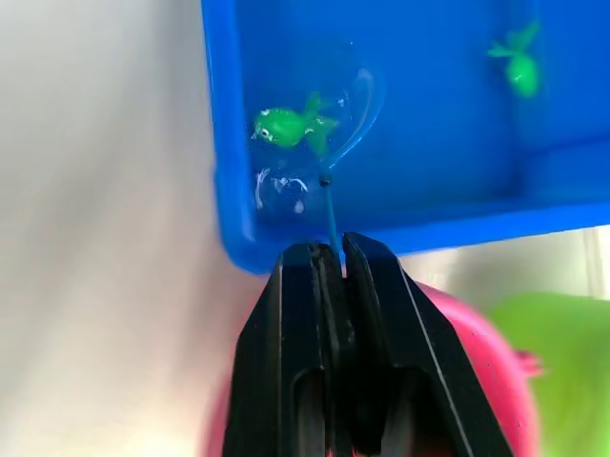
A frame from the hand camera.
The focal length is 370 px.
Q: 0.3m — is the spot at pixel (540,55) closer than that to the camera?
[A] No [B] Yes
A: [B]
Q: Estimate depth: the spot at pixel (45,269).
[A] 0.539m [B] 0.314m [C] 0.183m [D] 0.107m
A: [C]
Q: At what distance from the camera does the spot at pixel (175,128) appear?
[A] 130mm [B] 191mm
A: [B]
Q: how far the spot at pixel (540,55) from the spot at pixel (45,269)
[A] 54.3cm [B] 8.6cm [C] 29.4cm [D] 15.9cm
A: [C]
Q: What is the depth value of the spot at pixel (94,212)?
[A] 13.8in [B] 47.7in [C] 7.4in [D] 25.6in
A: [C]
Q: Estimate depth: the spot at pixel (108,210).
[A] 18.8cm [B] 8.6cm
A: [A]
